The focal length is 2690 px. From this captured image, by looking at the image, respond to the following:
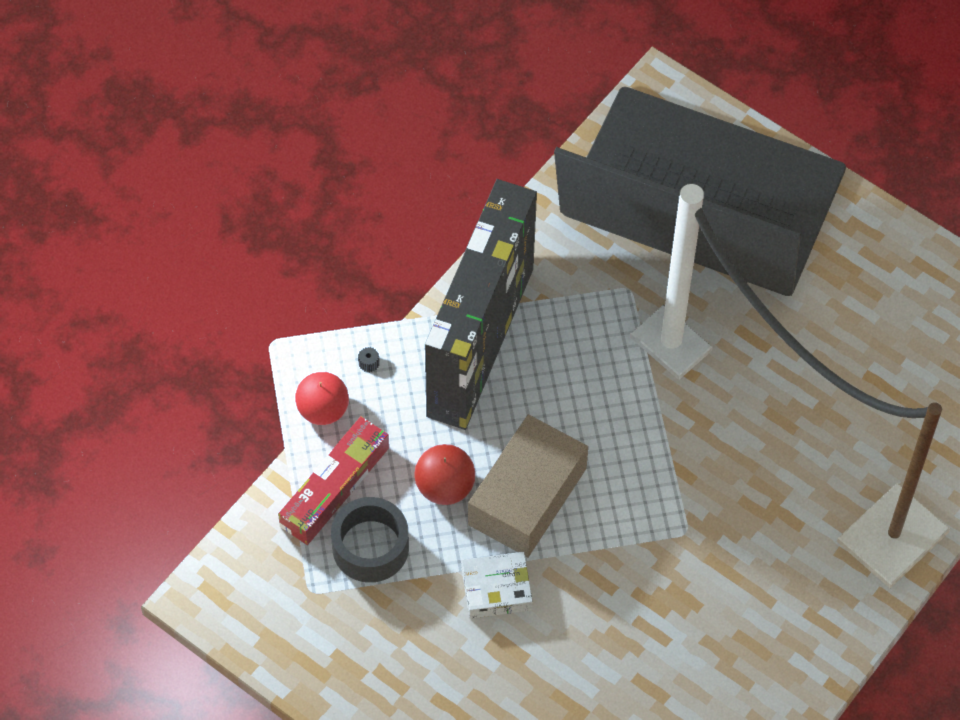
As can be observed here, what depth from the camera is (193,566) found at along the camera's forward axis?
3510mm

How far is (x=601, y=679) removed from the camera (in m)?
3.44

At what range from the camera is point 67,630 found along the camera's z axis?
13.546 ft

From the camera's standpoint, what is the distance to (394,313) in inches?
173.49

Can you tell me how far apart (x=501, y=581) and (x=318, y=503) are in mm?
261

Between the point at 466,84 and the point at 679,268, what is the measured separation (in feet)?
4.07

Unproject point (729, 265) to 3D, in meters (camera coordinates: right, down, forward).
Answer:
(0.314, -0.119, 3.387)

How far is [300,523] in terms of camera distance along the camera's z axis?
3.50 meters

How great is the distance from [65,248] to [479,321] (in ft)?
4.01

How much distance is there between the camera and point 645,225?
3.68 metres

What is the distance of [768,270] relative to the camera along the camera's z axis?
3653 millimetres

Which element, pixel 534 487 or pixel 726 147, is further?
pixel 726 147

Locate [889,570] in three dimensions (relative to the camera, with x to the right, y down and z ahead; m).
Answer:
(0.532, 0.274, 3.498)

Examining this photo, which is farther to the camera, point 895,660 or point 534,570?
point 895,660

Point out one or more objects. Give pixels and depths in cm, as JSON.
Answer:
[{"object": "box", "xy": [527, 485], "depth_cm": 349.5}]

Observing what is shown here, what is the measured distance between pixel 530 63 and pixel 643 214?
1060mm

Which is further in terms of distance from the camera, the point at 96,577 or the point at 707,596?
the point at 96,577

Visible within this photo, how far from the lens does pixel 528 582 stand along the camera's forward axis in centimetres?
347.2
